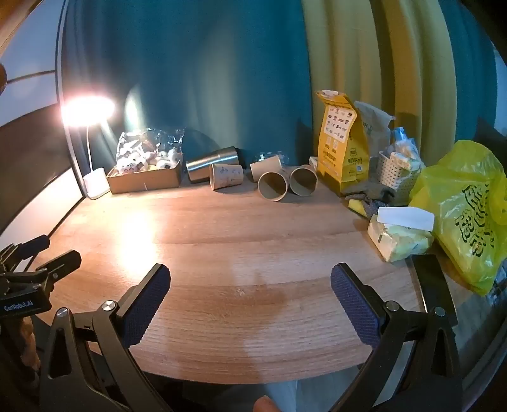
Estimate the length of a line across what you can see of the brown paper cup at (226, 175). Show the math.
Real size ~ 6.0 cm
Edges: (226, 164), (226, 186)
Apparent size = 186 - 164 = 22 px
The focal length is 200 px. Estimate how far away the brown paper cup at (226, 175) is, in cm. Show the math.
Depth = focal length * real size / apparent size = 200 * 6.0 / 22 = 54.5 cm
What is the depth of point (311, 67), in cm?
47.0
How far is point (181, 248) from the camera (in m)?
0.350
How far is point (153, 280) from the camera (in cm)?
8.2
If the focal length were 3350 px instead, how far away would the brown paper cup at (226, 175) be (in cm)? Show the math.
Depth = focal length * real size / apparent size = 3350 * 6.0 / 22 = 913.6 cm
